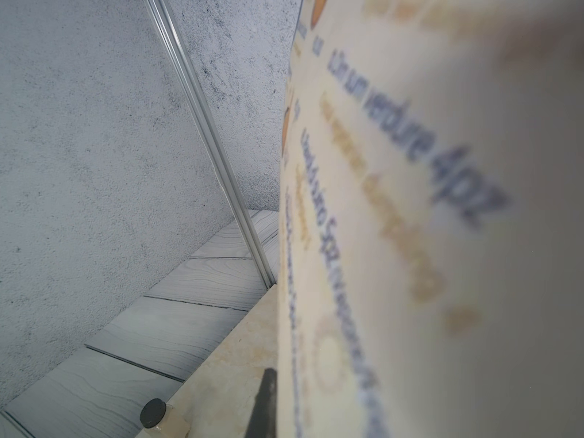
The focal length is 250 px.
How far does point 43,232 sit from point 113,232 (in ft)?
0.33

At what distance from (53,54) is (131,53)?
0.408ft

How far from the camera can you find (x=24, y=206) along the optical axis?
14.67 inches

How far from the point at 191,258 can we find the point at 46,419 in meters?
0.36

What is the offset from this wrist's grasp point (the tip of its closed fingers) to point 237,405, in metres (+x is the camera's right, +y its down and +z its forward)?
(-0.106, 0.293, 0.375)

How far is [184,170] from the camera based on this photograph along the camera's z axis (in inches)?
22.65

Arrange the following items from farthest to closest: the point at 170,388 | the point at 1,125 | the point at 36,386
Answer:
the point at 170,388 > the point at 36,386 > the point at 1,125

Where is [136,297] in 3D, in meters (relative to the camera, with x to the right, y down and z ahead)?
(-0.343, 0.161, 0.513)

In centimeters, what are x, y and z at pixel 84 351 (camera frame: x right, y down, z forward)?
(-40.3, 24.0, 44.1)

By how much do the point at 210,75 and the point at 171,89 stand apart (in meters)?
0.09

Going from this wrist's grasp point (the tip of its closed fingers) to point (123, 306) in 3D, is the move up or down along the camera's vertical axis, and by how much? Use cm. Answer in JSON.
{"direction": "down", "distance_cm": 11.8}

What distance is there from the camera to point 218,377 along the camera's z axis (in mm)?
527

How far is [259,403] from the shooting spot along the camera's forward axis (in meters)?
0.07

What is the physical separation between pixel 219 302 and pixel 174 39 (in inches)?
22.33

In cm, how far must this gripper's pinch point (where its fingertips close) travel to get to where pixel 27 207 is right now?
51.6

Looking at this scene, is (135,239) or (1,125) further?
(135,239)

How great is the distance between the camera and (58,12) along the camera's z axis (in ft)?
1.30

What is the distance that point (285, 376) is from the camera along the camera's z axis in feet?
0.23

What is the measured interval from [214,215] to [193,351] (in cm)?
32.9

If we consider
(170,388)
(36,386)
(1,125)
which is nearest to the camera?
(1,125)

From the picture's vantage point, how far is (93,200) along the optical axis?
443mm

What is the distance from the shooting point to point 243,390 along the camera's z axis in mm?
488

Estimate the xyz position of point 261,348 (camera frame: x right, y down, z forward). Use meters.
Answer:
(-0.073, 0.284, 0.556)

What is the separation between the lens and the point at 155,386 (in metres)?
0.53

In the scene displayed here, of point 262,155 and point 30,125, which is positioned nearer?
point 30,125
